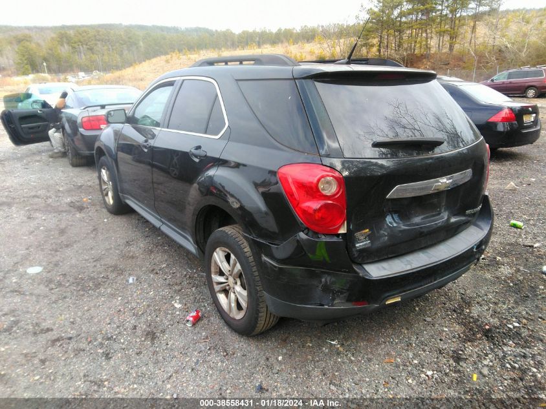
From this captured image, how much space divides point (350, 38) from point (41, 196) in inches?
1398

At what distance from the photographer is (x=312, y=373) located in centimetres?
229

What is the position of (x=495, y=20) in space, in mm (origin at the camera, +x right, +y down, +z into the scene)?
(22333, -18465, 36760)

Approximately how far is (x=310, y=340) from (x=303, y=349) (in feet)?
0.34

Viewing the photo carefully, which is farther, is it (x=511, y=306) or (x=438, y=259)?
(x=511, y=306)

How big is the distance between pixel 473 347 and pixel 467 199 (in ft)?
3.28

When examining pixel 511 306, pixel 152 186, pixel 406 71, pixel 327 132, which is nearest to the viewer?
pixel 327 132

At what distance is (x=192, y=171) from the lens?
275 cm

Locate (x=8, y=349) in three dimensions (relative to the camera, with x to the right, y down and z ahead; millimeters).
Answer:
(-1816, 996, 2517)

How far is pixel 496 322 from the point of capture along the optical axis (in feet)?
8.83

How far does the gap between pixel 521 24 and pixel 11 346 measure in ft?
145

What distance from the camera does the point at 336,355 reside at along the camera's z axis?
2439 mm

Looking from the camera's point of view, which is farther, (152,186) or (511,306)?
(152,186)

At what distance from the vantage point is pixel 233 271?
2545mm

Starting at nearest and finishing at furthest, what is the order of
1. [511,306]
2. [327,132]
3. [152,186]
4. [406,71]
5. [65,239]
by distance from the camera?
[327,132], [406,71], [511,306], [152,186], [65,239]

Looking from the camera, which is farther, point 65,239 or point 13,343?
point 65,239

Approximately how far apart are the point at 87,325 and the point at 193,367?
3.26 ft

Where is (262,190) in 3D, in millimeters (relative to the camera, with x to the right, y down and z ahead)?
(-62, -83, 2125)

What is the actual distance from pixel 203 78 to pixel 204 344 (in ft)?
6.64

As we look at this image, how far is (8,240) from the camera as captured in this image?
167 inches

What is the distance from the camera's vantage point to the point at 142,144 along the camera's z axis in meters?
3.56

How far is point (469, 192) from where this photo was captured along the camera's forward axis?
8.28 feet

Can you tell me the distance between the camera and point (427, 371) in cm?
228
